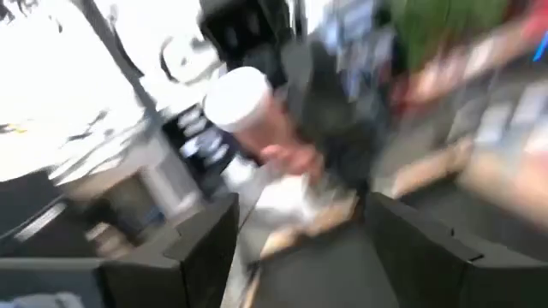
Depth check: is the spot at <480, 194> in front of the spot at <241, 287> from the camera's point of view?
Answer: Yep
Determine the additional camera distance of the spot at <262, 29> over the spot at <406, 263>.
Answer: About 0.122 m.
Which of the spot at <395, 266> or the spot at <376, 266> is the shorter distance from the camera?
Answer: The spot at <395, 266> is nearer the lens.
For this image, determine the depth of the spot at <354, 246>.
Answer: Approximately 0.611 m.
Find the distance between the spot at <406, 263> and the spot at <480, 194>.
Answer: Somewhere around 0.590 m.
